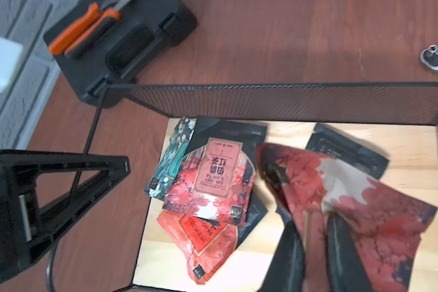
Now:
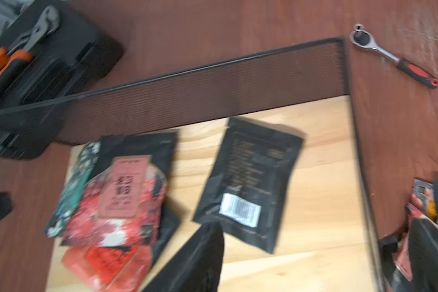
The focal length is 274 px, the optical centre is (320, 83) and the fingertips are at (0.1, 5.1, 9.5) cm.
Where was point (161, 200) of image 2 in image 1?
[250, 187]
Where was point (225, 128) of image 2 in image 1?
[312, 132]
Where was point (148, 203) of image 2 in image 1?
[239, 187]
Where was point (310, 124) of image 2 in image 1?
[395, 147]
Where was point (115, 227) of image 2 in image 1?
[208, 201]
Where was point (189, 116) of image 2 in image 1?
[279, 114]
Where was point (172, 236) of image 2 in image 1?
[259, 223]
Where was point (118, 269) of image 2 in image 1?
[209, 240]
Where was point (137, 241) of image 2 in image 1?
[228, 219]
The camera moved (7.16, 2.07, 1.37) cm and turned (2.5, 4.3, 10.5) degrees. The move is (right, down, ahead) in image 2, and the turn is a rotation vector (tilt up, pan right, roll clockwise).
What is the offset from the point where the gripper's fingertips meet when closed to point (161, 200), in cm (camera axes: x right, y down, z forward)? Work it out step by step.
Same point in image 1: (250, 187)
Lens distortion: small
Without the rotation = (250, 187) rotated by (-2.5, -4.3, -10.5) degrees = (248, 217)
Shift in x = 248 - 161 = 87 px
Pixels from centre = 248 - 320 = -72 px
Depth = (focal length * move right - pixels from centre * move ahead) / shift = (274 * 7.16 - (-72) * 1.37) / 87 = (1961.84 - (-98.64)) / 87 = 2060.48 / 87 = 23.7 cm
Right of the camera: about -13.8 cm
Down from the camera: about 9.5 cm
Offset = (right, down, depth) - fingertips = (-13.8, 9.5, 23.7) - (0.1, 5.1, 9.5) = (-13.9, 4.4, 14.2) cm
Between the fingers? no
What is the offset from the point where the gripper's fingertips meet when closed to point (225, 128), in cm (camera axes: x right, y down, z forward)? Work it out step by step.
Same point in image 1: (312, 132)
Lens distortion: small
Without the rotation = (312, 132) rotated by (-2.5, -4.3, -10.5) degrees = (302, 147)
Shift in x = 302 - 225 = 77 px
Pixels from centre = 302 - 320 = -18 px
Depth = (focal length * move right - pixels from centre * move ahead) / shift = (274 * 7.16 - (-18) * 1.37) / 77 = (1961.84 - (-24.66)) / 77 = 1986.5 / 77 = 25.8 cm
Right of the camera: about -8.9 cm
Down from the camera: about 4.0 cm
Offset = (right, down, depth) - fingertips = (-8.9, 4.0, 25.8) - (0.1, 5.1, 9.5) = (-9.0, -1.1, 16.3) cm
Between the fingers? no
